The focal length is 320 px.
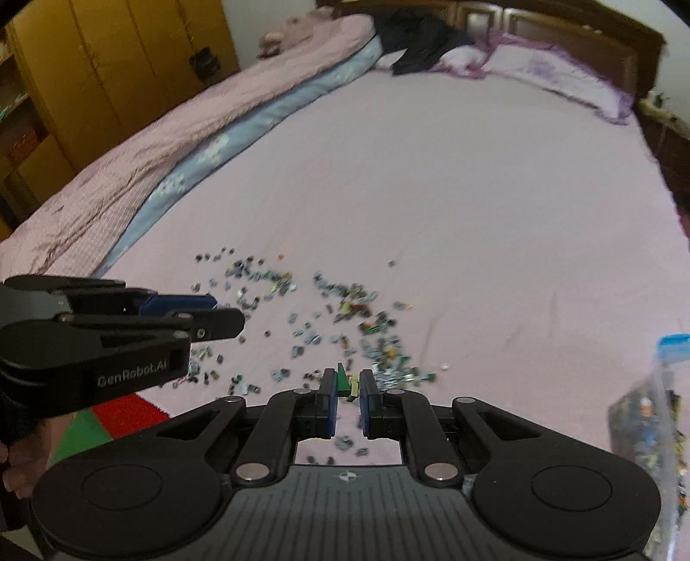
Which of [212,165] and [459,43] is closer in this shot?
[212,165]

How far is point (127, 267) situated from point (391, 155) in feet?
2.23

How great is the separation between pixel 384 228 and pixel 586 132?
88.6 centimetres

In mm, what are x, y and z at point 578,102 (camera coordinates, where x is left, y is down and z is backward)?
(-981, -848, -906)

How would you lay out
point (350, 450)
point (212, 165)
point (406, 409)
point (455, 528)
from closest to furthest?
1. point (455, 528)
2. point (406, 409)
3. point (350, 450)
4. point (212, 165)

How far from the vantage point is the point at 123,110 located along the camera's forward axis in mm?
1517

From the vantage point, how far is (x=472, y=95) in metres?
0.93

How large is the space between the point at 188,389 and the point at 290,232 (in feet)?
1.08

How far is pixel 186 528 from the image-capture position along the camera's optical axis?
0.122 ft

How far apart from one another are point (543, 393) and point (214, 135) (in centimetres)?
100.3

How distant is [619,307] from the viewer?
1.309 ft

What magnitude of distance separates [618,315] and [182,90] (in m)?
2.77

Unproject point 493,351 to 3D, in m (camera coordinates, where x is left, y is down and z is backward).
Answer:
(-0.194, 0.066, -0.397)

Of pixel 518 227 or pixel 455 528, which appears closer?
pixel 455 528

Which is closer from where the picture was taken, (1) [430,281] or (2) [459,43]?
(1) [430,281]

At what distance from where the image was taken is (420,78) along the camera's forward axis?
108.0cm

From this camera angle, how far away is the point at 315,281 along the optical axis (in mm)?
501

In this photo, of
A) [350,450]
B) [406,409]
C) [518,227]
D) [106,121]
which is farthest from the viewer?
[106,121]

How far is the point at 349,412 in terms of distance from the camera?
37.9 cm

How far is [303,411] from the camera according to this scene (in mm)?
95

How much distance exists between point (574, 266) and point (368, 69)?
1.30m

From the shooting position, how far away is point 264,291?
50.5 cm

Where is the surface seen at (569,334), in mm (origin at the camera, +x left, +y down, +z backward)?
(-324, 48, -390)
